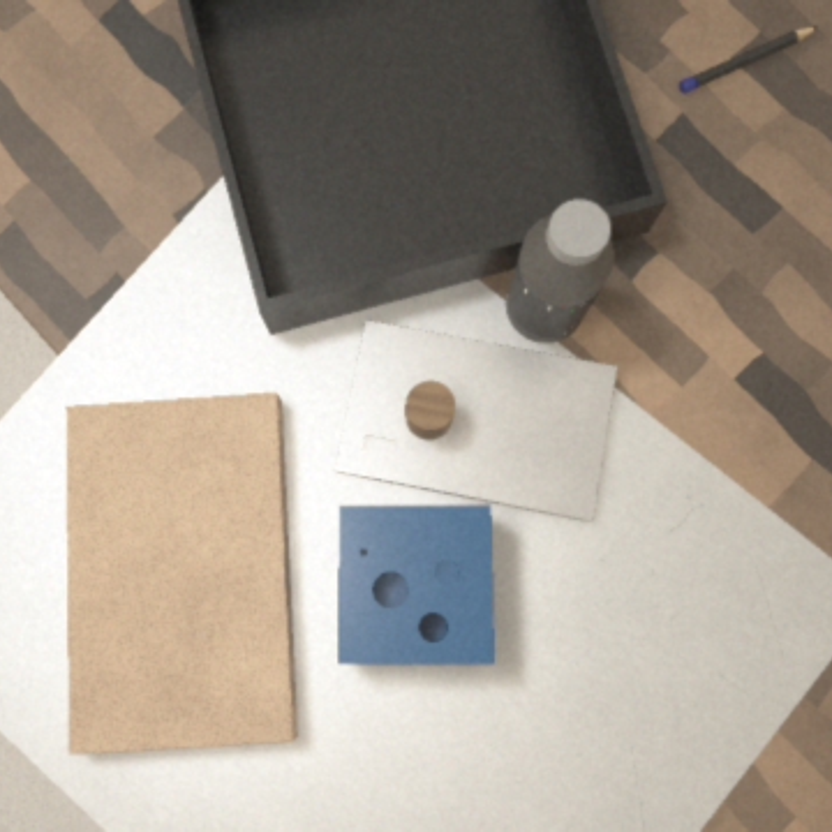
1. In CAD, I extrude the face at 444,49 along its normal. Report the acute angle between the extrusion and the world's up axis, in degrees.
~0°.
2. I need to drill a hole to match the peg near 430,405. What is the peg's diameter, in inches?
~1.1 inches.
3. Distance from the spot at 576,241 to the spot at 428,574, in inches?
~7.6 inches.
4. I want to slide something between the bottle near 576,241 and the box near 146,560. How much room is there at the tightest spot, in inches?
~5.9 inches.
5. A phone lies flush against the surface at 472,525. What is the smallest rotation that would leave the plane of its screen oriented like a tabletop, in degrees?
~0°.
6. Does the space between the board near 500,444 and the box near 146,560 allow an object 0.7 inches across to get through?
Yes.
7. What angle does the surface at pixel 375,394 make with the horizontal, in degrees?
~0°.
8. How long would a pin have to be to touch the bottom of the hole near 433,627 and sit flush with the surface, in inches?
~1.0 inches.
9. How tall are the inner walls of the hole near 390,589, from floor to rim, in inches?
~0.8 inches.
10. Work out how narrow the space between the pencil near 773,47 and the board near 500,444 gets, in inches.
~7.3 inches.
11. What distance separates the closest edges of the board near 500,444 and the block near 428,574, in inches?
~0.3 inches.
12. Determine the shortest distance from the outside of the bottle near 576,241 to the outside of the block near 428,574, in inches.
~4.4 inches.
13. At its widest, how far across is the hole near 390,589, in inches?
~0.8 inches.
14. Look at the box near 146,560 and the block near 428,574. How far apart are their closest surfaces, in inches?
~1.1 inches.
